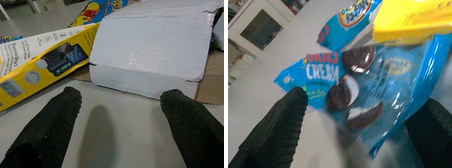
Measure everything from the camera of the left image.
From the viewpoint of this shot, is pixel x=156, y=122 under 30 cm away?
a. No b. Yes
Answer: b
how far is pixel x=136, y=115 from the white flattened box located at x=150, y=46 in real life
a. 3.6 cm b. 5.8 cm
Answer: b
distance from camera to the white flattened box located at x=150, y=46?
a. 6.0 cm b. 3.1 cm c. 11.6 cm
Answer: c
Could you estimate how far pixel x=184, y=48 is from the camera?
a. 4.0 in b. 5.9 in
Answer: a
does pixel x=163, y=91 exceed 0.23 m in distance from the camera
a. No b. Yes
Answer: a
